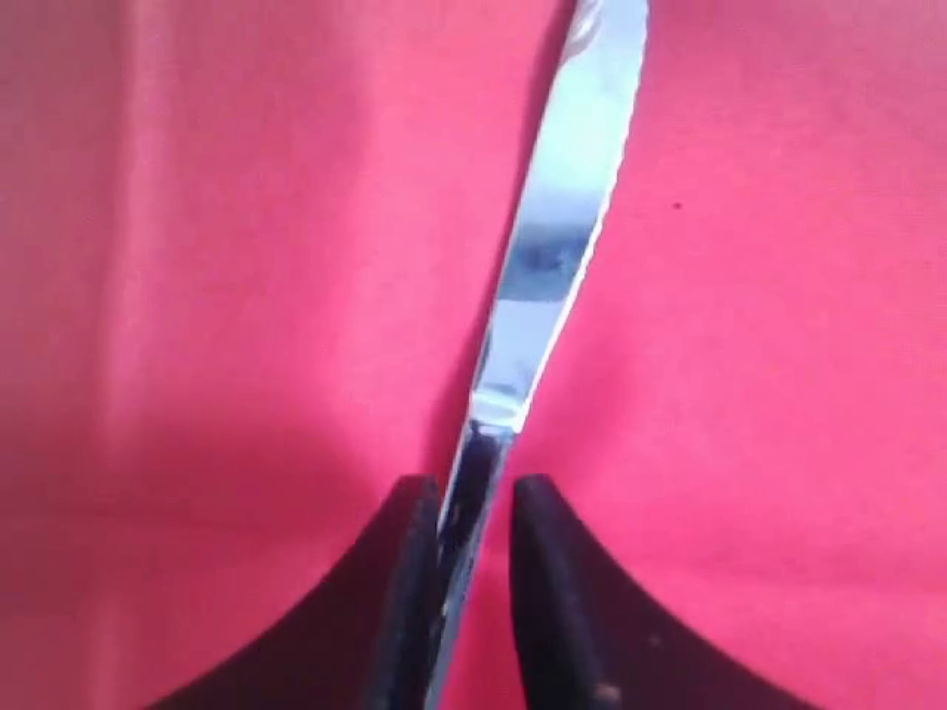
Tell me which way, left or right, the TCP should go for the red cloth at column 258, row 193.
Left
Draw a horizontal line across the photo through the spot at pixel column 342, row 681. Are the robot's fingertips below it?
No
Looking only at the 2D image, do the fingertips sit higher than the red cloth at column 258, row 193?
No
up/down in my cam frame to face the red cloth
Up
